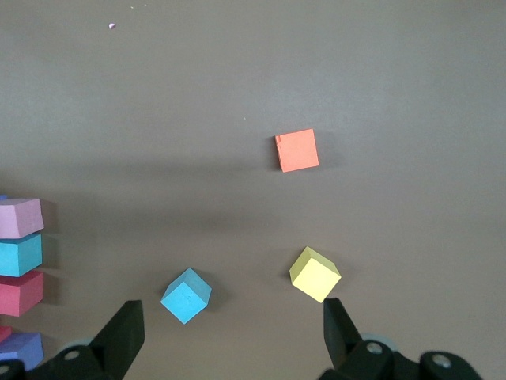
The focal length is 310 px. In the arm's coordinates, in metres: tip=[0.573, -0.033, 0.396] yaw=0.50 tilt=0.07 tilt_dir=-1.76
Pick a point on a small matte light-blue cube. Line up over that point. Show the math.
Small matte light-blue cube: pixel (185, 298)
Going straight down, the gripper lands at: (256, 186)
Gap right in the image ≈ -0.127 m
Gap up in the image ≈ -0.191 m
Image right, in the arm's axes = (cos(yaw), sin(yaw)) = (cos(0.50), sin(0.50)) = (0.878, 0.479)
Image up, in the arm's axes = (-sin(yaw), cos(yaw)) = (-0.479, 0.878)
Move = gap right × image right + gap up × image up = -0.127 × (0.878, 0.479) + (-0.191) × (-0.479, 0.878) = (-0.020, -0.229) m
Target = tip + move = (0.573, -0.033) + (-0.020, -0.229) = (0.553, -0.262) m
Length of the move = √((-0.020)² + (-0.229)²) = 0.230 m
Lined up before the move (within 0.02 m)? 0.230 ≥ 0.02, so no
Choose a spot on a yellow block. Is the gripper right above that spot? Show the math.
Yellow block: pixel (315, 275)
Going straight down, the gripper lands at: (256, 186)
Gap right in the image ≈ 0.099 m
Gap up in the image ≈ -0.146 m
Image right, in the arm's axes = (cos(yaw), sin(yaw)) = (cos(0.50), sin(0.50)) = (0.878, 0.479)
Image up, in the arm's axes = (-sin(yaw), cos(yaw)) = (-0.479, 0.878)
Move = gap right × image right + gap up × image up = 0.099 × (0.878, 0.479) + (-0.146) × (-0.479, 0.878) = (0.157, -0.081) m
Target = tip + move = (0.573, -0.033) + (0.157, -0.081) = (0.730, -0.114) m
Length of the move = √(0.157² + (-0.081)²) = 0.177 m
Lined up (within 0.02 m)? 0.177 ≥ 0.02, so no
